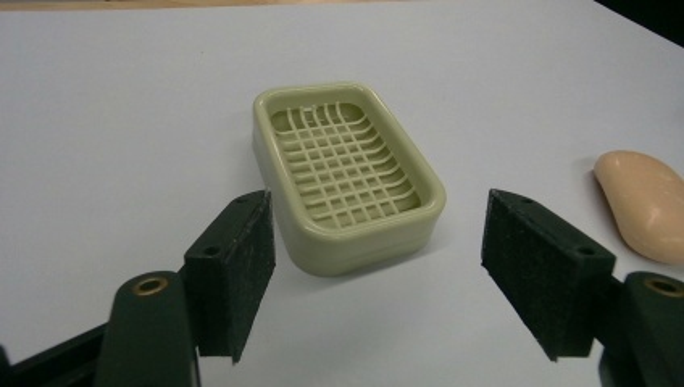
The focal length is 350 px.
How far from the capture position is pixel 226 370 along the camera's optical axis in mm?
150

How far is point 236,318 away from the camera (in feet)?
0.241

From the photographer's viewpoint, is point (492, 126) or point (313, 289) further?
point (492, 126)

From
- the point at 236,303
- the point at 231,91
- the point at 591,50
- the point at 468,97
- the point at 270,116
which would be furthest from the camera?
the point at 591,50

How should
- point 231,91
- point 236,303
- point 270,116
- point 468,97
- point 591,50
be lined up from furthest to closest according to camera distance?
1. point 591,50
2. point 468,97
3. point 231,91
4. point 270,116
5. point 236,303

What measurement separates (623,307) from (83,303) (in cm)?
19.7

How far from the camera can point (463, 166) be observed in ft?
0.831

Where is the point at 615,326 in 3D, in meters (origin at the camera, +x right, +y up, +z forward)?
(0.052, -0.025, 0.065)

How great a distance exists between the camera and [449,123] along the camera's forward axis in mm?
284

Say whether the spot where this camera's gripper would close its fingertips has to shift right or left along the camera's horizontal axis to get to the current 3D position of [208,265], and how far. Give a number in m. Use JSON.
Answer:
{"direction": "left", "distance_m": 0.036}

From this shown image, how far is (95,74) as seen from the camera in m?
0.265

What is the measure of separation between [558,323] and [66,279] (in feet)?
0.654

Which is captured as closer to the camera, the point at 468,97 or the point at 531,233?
the point at 531,233

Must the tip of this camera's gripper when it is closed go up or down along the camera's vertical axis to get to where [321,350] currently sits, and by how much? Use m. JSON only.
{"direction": "down", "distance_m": 0.064}

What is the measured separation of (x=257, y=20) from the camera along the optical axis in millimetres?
357

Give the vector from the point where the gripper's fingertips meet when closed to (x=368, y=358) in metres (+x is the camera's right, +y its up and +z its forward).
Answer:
(0.003, -0.068, 0.047)

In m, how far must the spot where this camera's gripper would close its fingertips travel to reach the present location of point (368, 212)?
0.087

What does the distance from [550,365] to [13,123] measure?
13.45 inches

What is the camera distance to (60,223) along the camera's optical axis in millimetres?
183

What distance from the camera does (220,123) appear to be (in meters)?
0.249

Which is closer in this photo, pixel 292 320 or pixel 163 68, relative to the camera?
pixel 292 320

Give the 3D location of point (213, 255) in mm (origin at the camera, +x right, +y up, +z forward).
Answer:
(-25, -12, 69)

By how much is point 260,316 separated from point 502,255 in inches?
4.64

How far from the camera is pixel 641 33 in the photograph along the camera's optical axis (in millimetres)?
477

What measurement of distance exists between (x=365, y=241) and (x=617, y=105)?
1.071 feet

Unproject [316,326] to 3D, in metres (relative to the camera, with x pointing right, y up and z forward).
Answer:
(-0.012, -0.063, 0.167)

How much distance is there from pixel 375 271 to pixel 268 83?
0.601 feet
